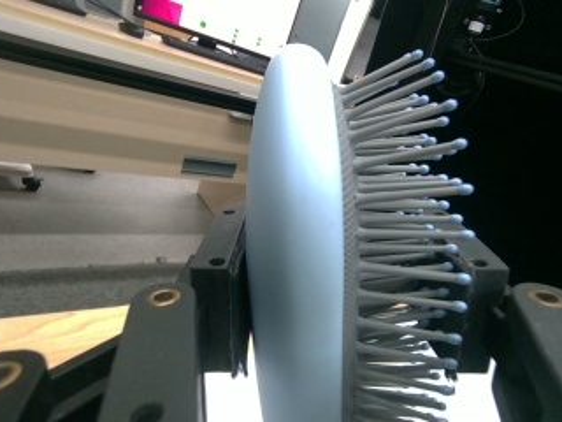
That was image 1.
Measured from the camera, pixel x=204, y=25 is 58.0 inches away.
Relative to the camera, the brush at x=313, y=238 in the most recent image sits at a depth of 2.8 inches.
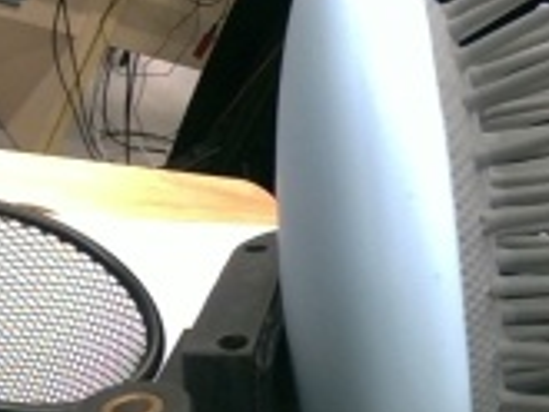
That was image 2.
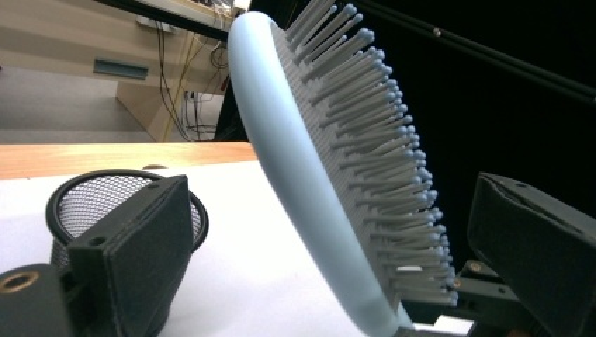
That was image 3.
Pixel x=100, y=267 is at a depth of 2.2 inches.
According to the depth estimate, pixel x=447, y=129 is 43.1 inches from the camera.
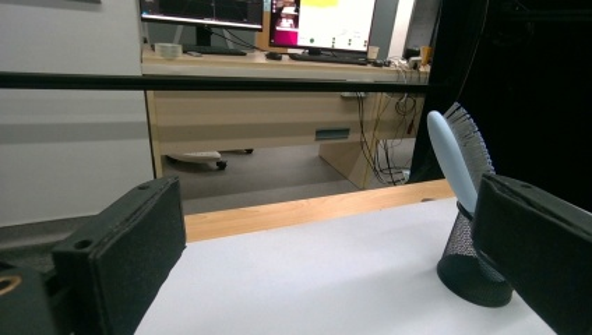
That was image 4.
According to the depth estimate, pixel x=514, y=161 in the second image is 3.5 inches from the camera.
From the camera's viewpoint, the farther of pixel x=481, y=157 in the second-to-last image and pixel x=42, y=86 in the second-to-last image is pixel x=42, y=86 in the second-to-last image.
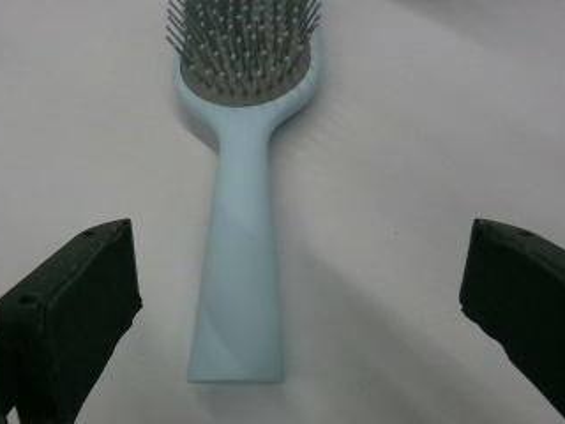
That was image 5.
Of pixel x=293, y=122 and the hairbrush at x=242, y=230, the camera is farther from pixel x=293, y=122.
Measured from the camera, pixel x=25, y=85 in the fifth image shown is 8.1 inches away.
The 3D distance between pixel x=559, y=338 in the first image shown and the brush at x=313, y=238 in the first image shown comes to 1.7 inches.
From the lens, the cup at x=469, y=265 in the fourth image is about 13.2 inches away.
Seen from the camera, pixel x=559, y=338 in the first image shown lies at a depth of 2.4 inches.
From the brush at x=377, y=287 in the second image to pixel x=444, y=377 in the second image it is 0.4 inches.
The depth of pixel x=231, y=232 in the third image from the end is 14.1 inches.
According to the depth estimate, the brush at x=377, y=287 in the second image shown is 2.8 inches from the camera.
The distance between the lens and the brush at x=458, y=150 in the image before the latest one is 11.0 inches.
